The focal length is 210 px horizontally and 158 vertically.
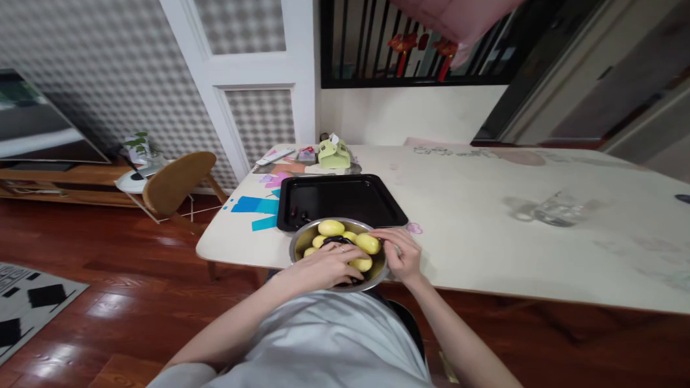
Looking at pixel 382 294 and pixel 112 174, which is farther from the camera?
pixel 112 174

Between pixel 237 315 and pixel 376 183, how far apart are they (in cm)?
55.2

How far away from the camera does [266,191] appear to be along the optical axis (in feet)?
2.165

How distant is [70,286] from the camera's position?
903 mm

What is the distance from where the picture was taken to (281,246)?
476 millimetres

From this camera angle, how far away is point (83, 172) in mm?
1213

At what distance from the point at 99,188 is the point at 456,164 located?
2433mm

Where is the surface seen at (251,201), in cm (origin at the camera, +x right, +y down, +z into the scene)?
(-29.4, 3.4, 60.4)

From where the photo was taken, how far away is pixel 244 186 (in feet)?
2.199

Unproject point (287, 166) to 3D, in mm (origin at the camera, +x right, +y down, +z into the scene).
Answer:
(-234, -145, 795)

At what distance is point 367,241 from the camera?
435 mm

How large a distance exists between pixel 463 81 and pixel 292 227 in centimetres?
141.1

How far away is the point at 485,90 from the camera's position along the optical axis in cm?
132.7

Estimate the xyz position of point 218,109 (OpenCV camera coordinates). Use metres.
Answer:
(-0.710, -0.633, 1.019)

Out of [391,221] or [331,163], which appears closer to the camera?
[391,221]

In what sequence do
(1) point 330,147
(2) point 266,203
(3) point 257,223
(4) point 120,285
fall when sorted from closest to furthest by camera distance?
(3) point 257,223 < (2) point 266,203 < (1) point 330,147 < (4) point 120,285

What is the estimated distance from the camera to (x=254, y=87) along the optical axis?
3.119 ft

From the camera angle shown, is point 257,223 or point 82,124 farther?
point 82,124

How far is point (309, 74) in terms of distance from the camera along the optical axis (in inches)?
35.40

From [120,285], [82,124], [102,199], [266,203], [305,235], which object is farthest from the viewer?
[102,199]

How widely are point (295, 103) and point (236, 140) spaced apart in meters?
0.499

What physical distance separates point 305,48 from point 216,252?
1074 mm

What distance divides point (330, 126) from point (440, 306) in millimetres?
1374
